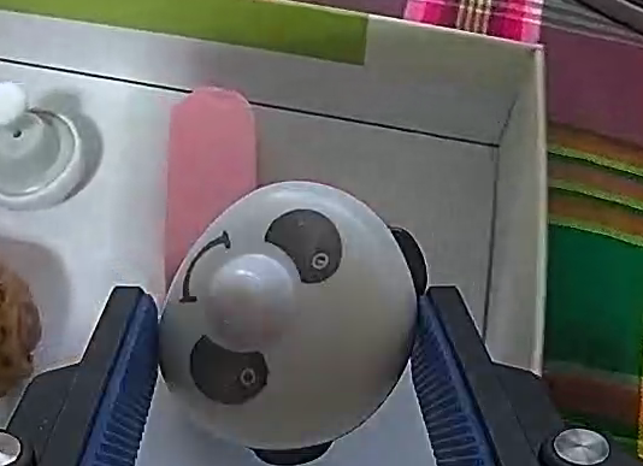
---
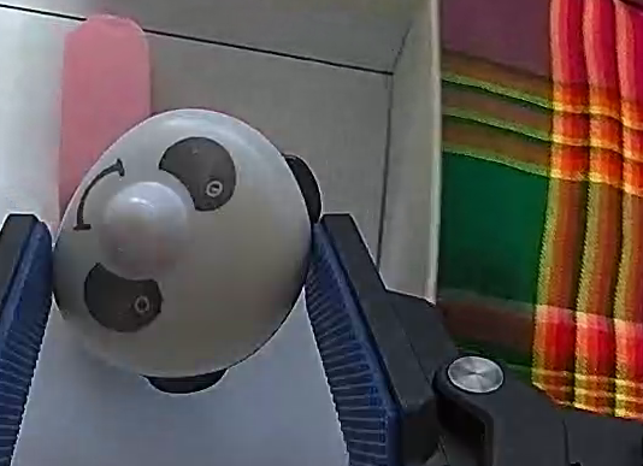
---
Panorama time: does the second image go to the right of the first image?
yes
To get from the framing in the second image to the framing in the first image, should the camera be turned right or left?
left
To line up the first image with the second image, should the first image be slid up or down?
up
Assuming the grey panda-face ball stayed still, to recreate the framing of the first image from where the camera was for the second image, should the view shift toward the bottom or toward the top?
toward the top
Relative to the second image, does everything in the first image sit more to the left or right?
right
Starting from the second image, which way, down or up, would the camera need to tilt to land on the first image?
up
